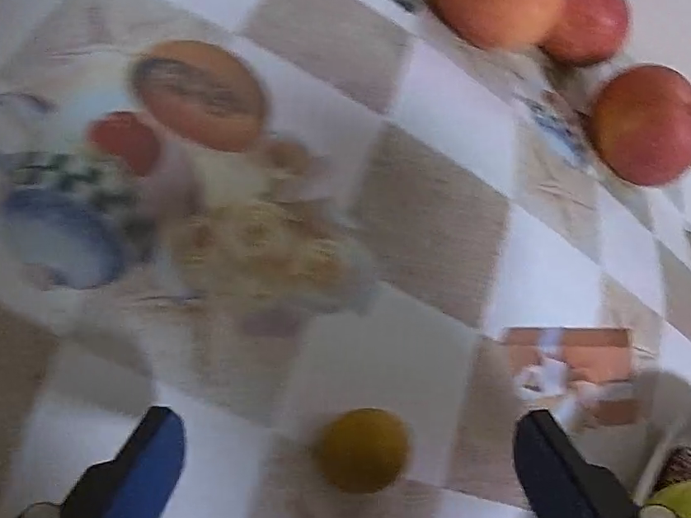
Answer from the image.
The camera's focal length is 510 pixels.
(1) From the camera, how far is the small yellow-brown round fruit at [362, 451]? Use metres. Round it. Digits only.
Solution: 0.14
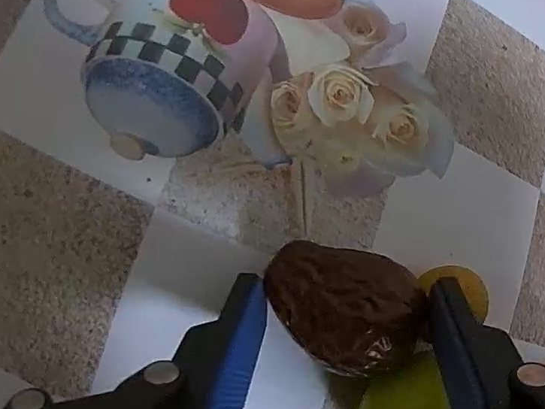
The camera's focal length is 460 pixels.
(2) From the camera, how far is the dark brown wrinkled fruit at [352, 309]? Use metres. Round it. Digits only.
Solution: 0.11
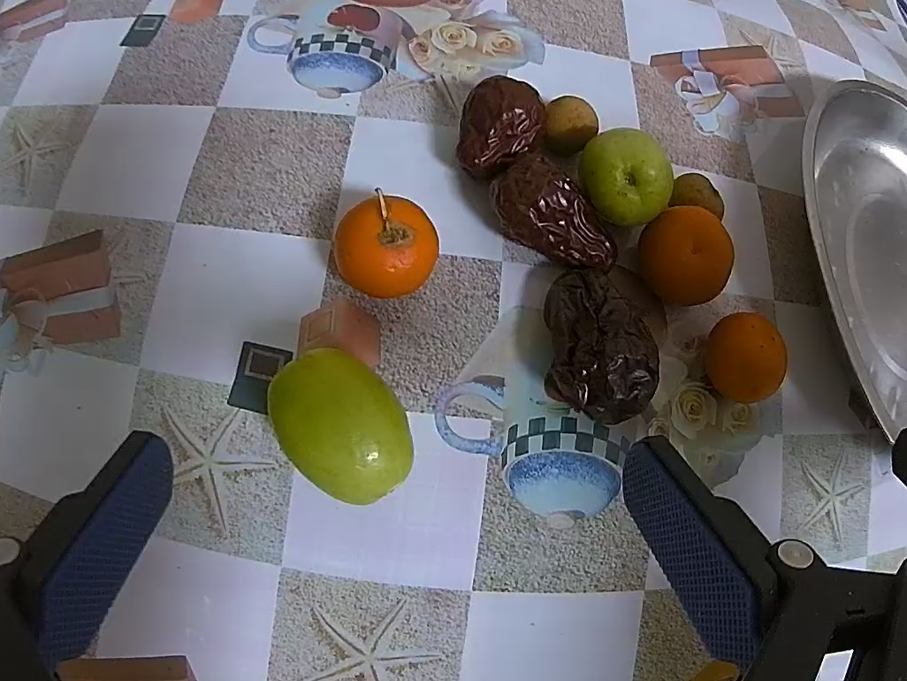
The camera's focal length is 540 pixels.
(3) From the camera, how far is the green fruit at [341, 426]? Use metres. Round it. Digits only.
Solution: 0.15
